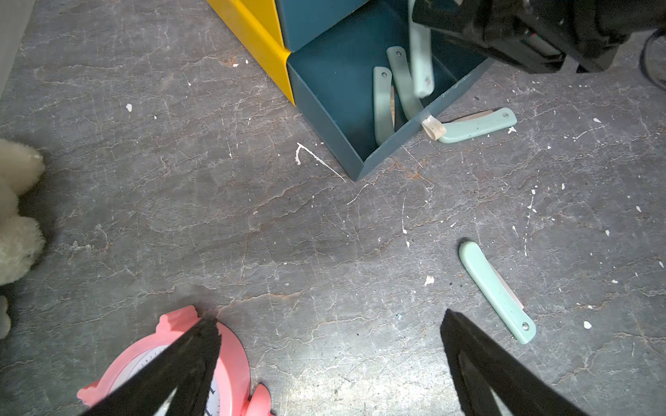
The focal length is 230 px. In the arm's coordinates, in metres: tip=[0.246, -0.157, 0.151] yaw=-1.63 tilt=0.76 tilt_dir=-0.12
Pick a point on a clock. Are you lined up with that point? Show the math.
Clock: pixel (227, 402)
Where the gripper would land if it went straight down: (324, 297)
Gap right in the picture ≈ -0.071 m
Gap up in the picture ≈ -0.064 m
Picture right, in the arm's axes = (cos(yaw), sin(yaw)) = (cos(-1.63), sin(-1.63)) = (-0.059, -0.998)
Picture up, in the arm's axes = (-sin(yaw), cos(yaw)) = (0.998, -0.059)
Move = gap right × picture right + gap up × picture up = -0.071 × (-0.059, -0.998) + (-0.064) × (0.998, -0.059) = (-0.060, 0.075) m
Goal = tip + move = (0.246, -0.157) + (-0.060, 0.075) = (0.186, -0.082) m
Length of the move = √((-0.060)² + 0.075²) = 0.096 m
Lined up (within 0.02 m)? 0.096 ≥ 0.02, so no
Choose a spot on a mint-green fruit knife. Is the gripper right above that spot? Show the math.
Mint-green fruit knife: pixel (489, 280)
Where the gripper would land if it went straight down: (324, 297)
Gap right in the picture ≈ 0.158 m
Gap up in the picture ≈ 0.014 m
Picture right, in the arm's axes = (cos(yaw), sin(yaw)) = (cos(-1.63), sin(-1.63)) = (-0.059, -0.998)
Picture up, in the arm's axes = (-sin(yaw), cos(yaw)) = (0.998, -0.059)
Move = gap right × picture right + gap up × picture up = 0.158 × (-0.059, -0.998) + 0.014 × (0.998, -0.059) = (0.005, -0.159) m
Goal = tip + move = (0.246, -0.157) + (0.005, -0.159) = (0.251, -0.316) m
Length of the move = √(0.005² + (-0.159)²) = 0.159 m
Lined up (within 0.02 m)? 0.159 ≥ 0.02, so no
